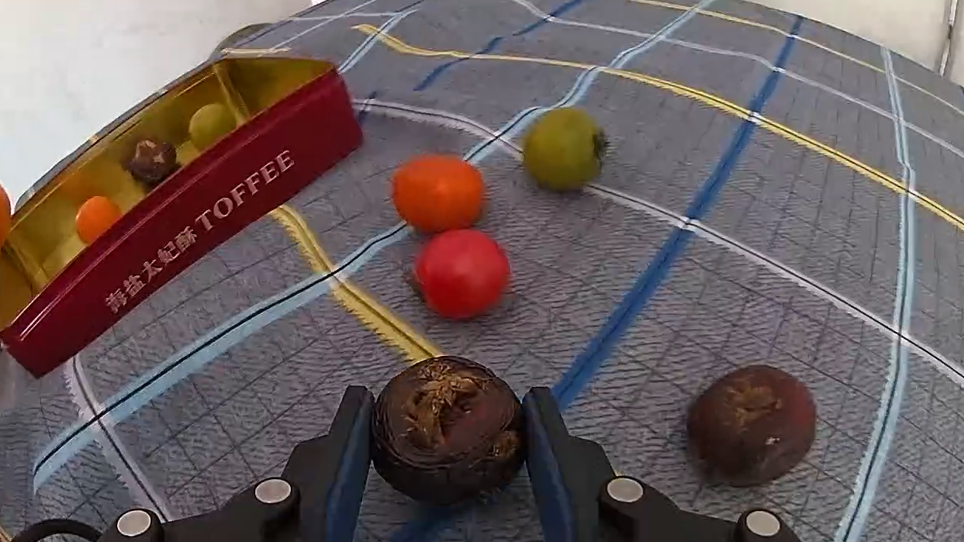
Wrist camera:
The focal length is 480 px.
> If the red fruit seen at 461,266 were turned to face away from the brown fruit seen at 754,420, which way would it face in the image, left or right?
Left.
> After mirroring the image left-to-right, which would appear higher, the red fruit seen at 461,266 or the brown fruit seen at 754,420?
The red fruit.
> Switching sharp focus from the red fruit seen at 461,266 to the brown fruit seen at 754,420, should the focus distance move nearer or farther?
Nearer.
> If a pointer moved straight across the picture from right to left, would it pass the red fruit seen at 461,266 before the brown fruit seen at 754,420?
No.
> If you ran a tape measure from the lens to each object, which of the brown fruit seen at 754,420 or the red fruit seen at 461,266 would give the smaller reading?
The brown fruit.
